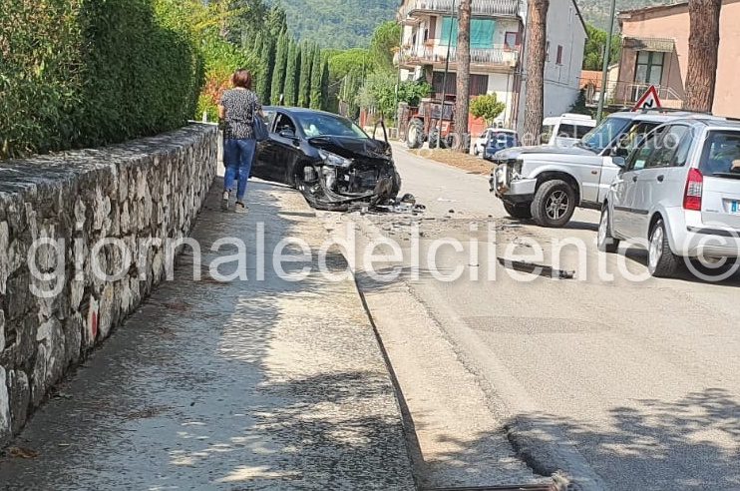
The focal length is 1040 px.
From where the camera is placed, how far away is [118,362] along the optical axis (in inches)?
234

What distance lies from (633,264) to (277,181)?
7.24 metres

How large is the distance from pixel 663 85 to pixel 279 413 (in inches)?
2407

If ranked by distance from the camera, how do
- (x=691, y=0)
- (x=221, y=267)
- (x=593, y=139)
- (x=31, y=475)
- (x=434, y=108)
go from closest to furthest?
(x=31, y=475), (x=221, y=267), (x=593, y=139), (x=691, y=0), (x=434, y=108)

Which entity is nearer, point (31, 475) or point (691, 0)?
point (31, 475)

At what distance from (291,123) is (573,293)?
8645 mm

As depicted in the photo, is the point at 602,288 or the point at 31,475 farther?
the point at 602,288

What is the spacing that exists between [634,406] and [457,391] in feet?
3.58

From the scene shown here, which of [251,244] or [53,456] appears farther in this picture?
[251,244]

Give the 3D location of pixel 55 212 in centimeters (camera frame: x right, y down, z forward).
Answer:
(-151, -16, 502)

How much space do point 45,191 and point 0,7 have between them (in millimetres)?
1640

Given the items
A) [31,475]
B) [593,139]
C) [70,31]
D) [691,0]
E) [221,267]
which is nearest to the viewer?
[31,475]

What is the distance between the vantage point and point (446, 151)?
4706 cm

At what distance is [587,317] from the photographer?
356 inches

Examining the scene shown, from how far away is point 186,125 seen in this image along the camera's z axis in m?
13.8

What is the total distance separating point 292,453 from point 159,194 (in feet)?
12.4

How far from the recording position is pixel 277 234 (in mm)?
12164

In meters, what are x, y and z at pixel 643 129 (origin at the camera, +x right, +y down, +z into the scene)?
(4.32, -1.83, 16.45)

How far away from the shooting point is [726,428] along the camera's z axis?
5.91 m

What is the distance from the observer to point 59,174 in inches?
207

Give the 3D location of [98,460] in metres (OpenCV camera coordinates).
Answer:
(-1.17, 0.92, 4.47)

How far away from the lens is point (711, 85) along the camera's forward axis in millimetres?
22844

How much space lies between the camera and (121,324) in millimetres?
6781
